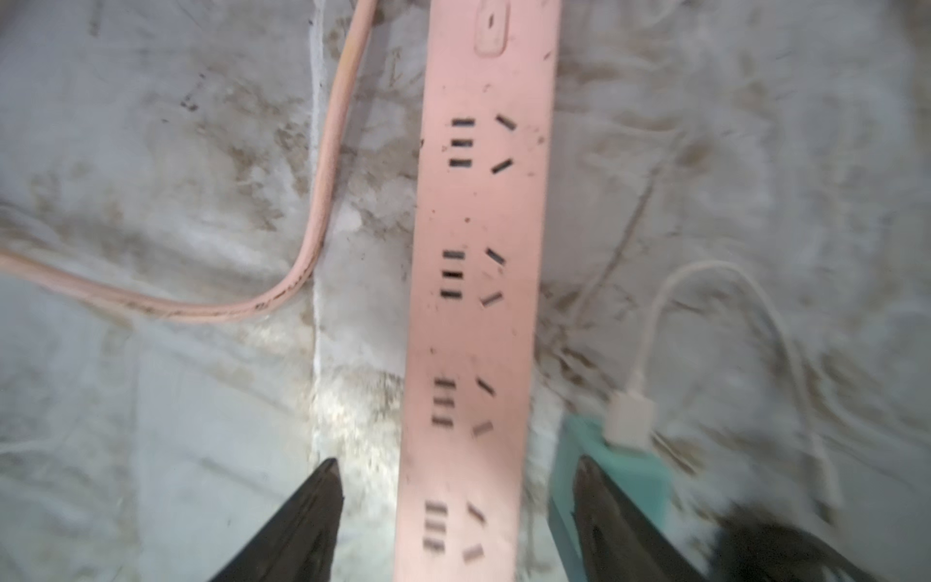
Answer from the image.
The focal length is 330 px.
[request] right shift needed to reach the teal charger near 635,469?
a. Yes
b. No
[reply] a.
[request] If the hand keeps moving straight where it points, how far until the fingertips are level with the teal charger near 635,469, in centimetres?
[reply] 0.8 cm
